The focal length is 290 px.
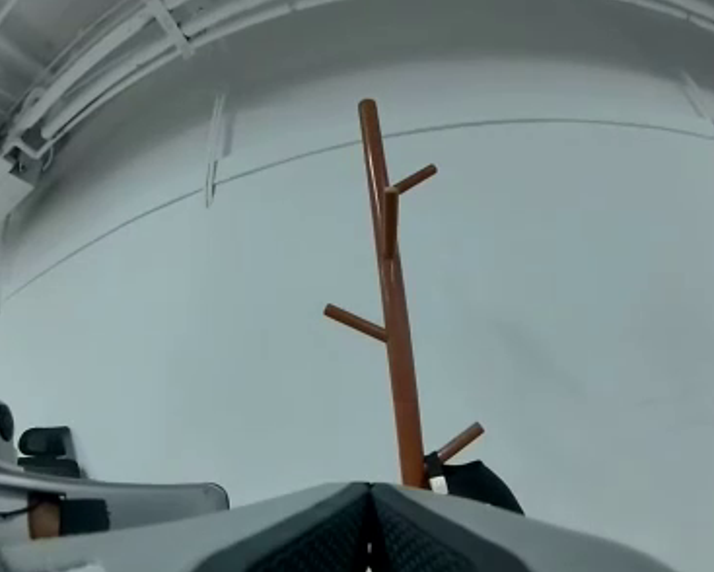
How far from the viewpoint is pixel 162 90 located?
1.570 m

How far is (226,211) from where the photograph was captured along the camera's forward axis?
3.531 ft

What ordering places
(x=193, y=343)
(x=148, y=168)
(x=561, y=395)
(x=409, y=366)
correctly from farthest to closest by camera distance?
(x=148, y=168), (x=193, y=343), (x=561, y=395), (x=409, y=366)

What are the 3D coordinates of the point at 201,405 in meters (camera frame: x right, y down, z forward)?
(-0.518, 0.377, 0.854)

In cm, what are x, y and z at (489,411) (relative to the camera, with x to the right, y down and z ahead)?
(35.0, 32.4, 68.4)

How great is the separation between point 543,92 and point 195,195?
1474 mm

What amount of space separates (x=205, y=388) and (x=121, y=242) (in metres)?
0.869

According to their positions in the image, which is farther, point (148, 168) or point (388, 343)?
point (148, 168)

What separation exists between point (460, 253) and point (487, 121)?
56.3cm

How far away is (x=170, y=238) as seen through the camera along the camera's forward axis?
1.107m

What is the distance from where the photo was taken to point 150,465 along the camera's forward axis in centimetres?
82.3

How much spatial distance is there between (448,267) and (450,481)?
63.8cm

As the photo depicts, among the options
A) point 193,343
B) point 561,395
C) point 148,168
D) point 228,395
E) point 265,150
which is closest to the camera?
point 561,395

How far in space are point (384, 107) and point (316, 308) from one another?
2.711 ft

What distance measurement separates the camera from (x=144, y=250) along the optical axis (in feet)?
3.697

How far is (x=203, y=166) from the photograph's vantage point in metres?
1.197

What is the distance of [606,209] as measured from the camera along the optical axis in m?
0.792

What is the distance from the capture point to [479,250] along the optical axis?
0.832 m

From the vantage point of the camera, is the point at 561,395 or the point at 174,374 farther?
the point at 174,374

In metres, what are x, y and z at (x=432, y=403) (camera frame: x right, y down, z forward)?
(0.202, 0.309, 0.720)

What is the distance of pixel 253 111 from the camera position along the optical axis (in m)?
1.249

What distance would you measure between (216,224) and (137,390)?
2.283 feet

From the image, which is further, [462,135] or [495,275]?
[462,135]
